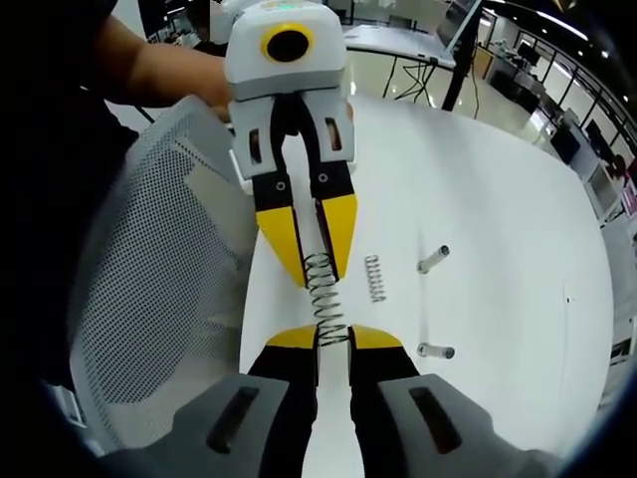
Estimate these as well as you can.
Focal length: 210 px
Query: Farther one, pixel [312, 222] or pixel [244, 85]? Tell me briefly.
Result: Probably pixel [312, 222].
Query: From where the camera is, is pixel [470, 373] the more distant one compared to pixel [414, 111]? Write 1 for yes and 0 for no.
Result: 0
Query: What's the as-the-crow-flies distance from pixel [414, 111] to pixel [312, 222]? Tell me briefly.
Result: Roughly 37.0 centimeters.
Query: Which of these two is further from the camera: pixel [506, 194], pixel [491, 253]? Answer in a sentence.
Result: Pixel [506, 194], it's more distant.
